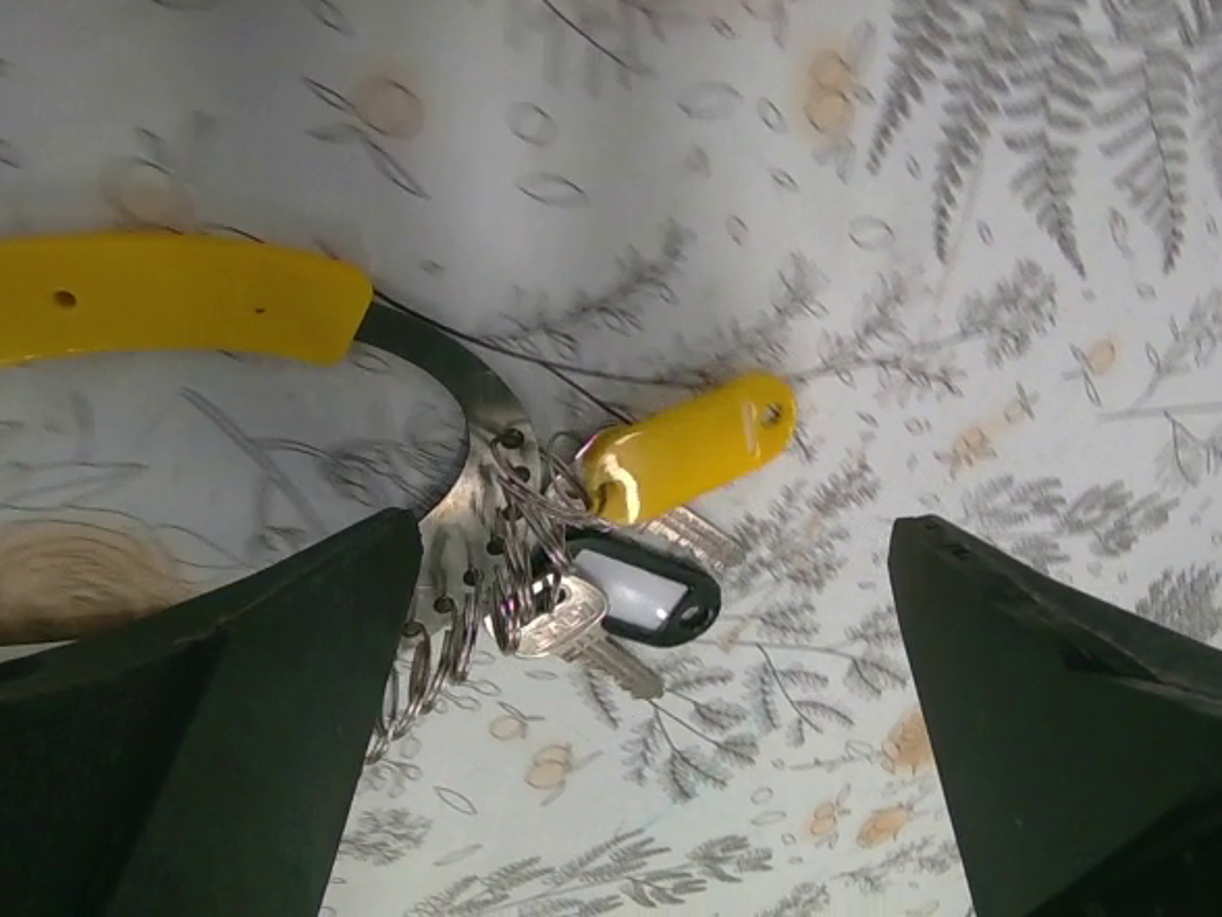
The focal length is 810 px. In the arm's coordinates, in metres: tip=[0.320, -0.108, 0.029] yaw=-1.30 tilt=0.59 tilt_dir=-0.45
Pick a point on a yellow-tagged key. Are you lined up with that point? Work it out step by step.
Yellow-tagged key: pixel (649, 468)
Going straight down, the gripper lands at: (627, 501)
Error right in the picture ≈ 0.005 m
Error up in the picture ≈ 0.006 m
Picture right, in the arm's axes = (cos(yaw), sin(yaw)) = (cos(-1.30), sin(-1.30)) = (0.267, -0.964)
Picture up, in the arm's axes = (-sin(yaw), cos(yaw)) = (0.964, 0.267)
Move = error right * picture right + error up * picture up = 0.005 * (0.267, -0.964) + 0.006 * (0.964, 0.267) = (0.007, -0.003) m
Goal = tip + move = (0.320, -0.108) + (0.007, -0.003) = (0.327, -0.111) m
Distance to move = sqrt(0.007^2 + (-0.003)^2) = 0.008 m
Lined up (within 0.02 m)? 0.008 < 0.02, so yes
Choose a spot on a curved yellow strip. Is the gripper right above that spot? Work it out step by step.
Curved yellow strip: pixel (113, 292)
Going straight down, the gripper lands at: (627, 501)
Error right in the picture ≈ -0.076 m
Error up in the picture ≈ 0.049 m
Picture right, in the arm's axes = (cos(yaw), sin(yaw)) = (cos(-1.30), sin(-1.30)) = (0.267, -0.964)
Picture up, in the arm's axes = (-sin(yaw), cos(yaw)) = (0.964, 0.267)
Move = error right * picture right + error up * picture up = -0.076 * (0.267, -0.964) + 0.049 * (0.964, 0.267) = (0.027, 0.086) m
Goal = tip + move = (0.320, -0.108) + (0.027, 0.086) = (0.347, -0.022) m
Distance to move = sqrt(0.027^2 + 0.086^2) = 0.090 m
Lined up (within 0.02 m)? 0.090 >= 0.02, so no
